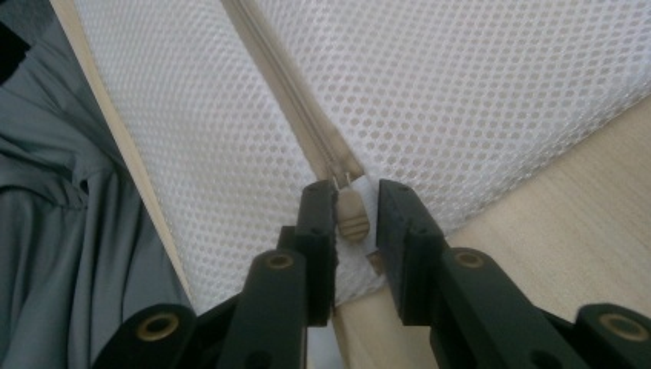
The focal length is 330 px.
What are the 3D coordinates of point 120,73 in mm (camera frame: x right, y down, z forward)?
(-105, -57, 171)

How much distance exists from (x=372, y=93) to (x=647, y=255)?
0.11 m

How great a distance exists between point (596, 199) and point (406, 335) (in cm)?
8.5

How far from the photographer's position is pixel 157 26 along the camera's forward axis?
0.17 metres

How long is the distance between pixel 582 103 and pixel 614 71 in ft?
0.05

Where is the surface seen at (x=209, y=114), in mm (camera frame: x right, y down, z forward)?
(-48, -29, 140)

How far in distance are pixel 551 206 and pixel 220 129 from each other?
131 millimetres

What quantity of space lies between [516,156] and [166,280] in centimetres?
21.2

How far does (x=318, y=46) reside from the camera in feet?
0.47

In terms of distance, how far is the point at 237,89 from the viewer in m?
0.14

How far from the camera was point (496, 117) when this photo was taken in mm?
128

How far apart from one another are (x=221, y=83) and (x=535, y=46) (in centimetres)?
12.7

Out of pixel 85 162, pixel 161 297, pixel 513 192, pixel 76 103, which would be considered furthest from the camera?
pixel 76 103

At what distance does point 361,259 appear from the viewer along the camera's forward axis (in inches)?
4.28

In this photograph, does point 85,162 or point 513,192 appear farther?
point 85,162

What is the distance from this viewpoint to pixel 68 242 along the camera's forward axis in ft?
0.78

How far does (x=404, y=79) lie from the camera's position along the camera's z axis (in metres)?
0.13

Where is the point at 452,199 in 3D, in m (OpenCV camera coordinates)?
(0.044, 0.005, 0.116)

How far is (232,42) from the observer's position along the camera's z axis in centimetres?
15.9

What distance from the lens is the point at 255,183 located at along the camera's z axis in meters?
0.12

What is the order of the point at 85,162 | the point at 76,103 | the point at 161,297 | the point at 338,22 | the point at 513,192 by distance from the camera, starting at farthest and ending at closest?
the point at 76,103 → the point at 85,162 → the point at 161,297 → the point at 338,22 → the point at 513,192

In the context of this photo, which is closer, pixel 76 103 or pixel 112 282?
pixel 112 282

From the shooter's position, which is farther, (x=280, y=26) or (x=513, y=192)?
(x=280, y=26)
